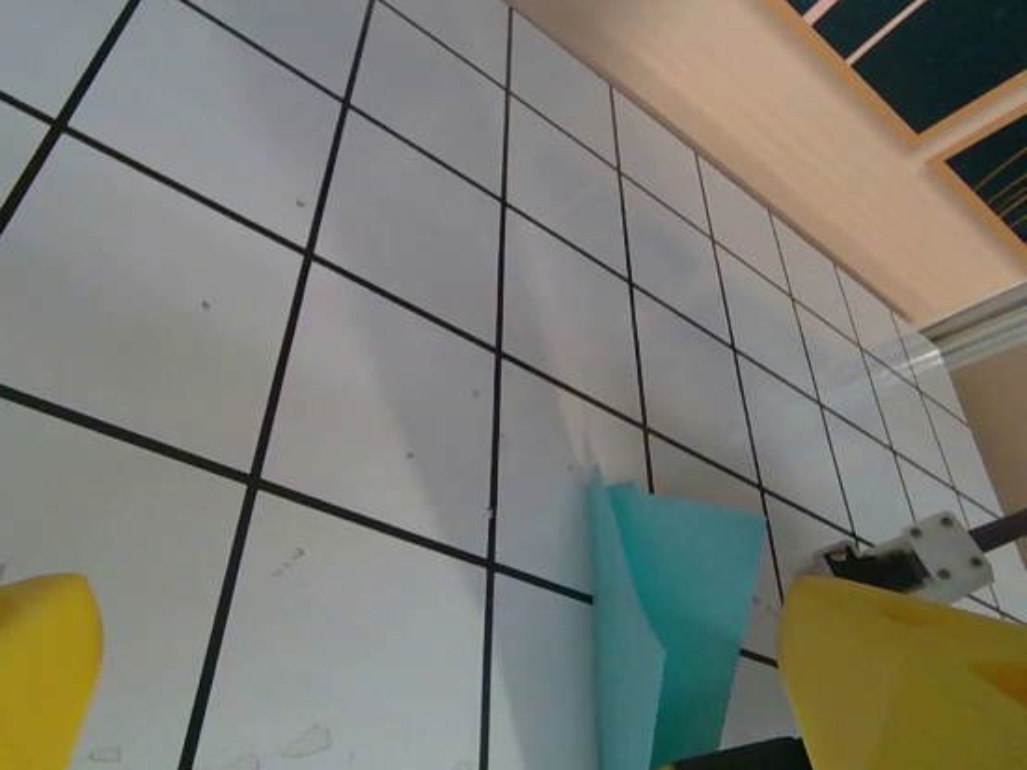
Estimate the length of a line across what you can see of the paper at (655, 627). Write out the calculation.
Real span ~ 6.1 cm
Edge pixels: (597, 630), (744, 624)
Span in the image = sqrt((744 - 597)**2 + (630 - 624)**2) = 147 px
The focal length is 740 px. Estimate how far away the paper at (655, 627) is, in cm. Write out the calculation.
Distance = focal length * real span / span in the image = 740 * 6.1 / 147 = 30.7 cm
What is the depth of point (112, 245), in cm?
24.6
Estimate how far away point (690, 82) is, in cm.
58.7
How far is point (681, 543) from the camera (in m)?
0.317
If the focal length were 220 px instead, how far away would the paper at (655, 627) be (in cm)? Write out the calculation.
Distance = focal length * real span / span in the image = 220 * 6.1 / 147 = 9.1 cm
